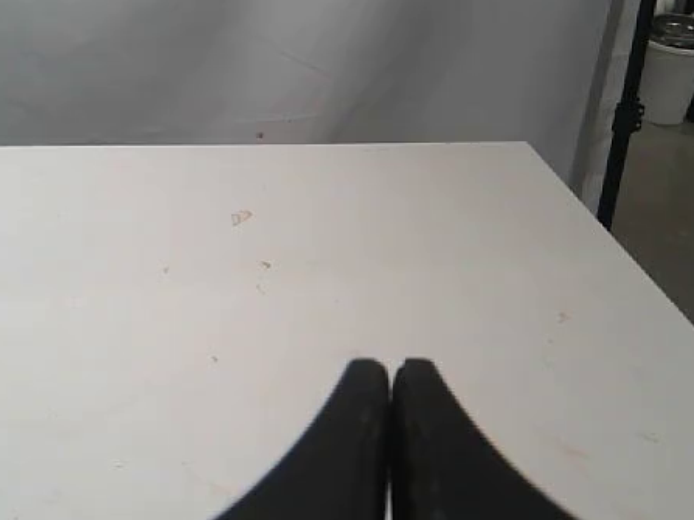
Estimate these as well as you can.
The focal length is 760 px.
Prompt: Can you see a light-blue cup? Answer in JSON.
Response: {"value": false}

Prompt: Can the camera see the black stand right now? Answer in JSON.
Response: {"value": true}

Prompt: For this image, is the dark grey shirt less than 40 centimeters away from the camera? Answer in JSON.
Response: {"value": null}

